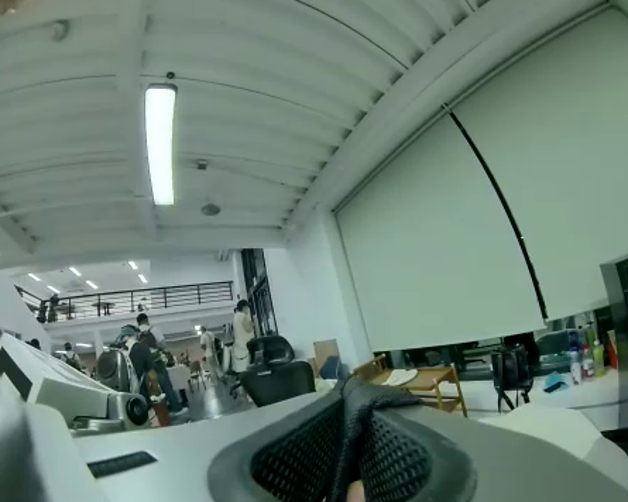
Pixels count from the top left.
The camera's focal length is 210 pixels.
Question: What depth would a depth sensor at the camera report for point (299, 227)?
Answer: 3.00 m.

Question: Find the depth of point (290, 175).
Answer: 2.39 m.

Question: How far off is point (432, 254) from point (290, 175)?
Answer: 1.70 m.

Question: How far is point (311, 340) from me, looking through this camera?
Answer: 2.77 m.

Question: what is distance between point (311, 340) and point (278, 301)
Answer: 1.19 m.

Question: Is point (352, 296) out past 4 m from the camera? Reply YES or NO.
Answer: NO.

Question: Distance of point (432, 254) from the lens?
Answer: 1.48 m.

Question: How far is point (352, 296) to point (299, 227)?
Answer: 1.27 m.

